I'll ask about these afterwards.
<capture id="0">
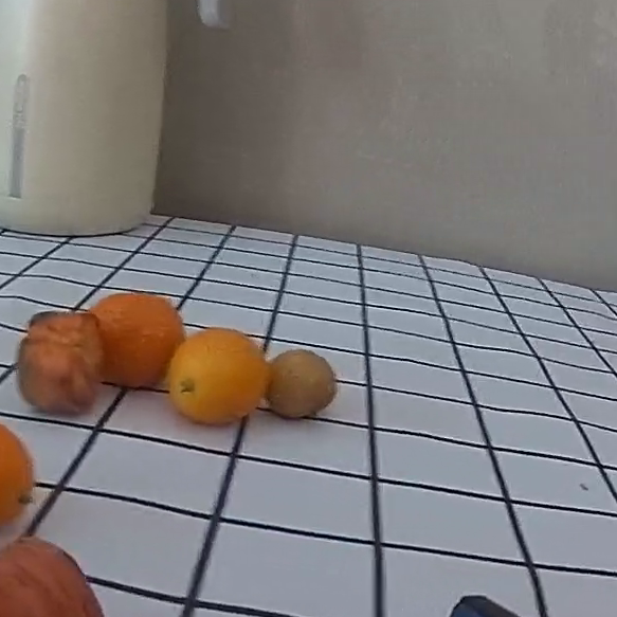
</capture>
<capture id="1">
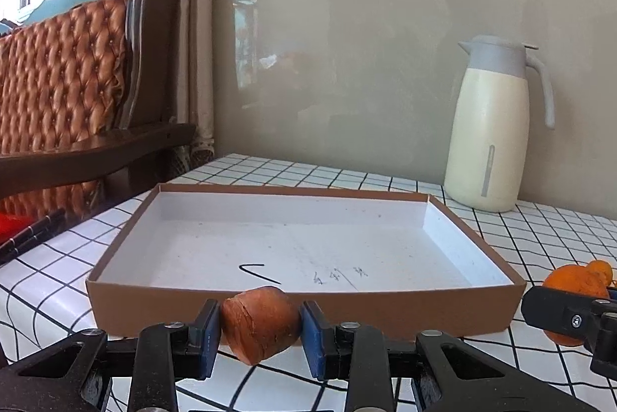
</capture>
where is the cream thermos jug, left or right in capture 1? Right
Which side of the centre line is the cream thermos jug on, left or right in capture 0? Left
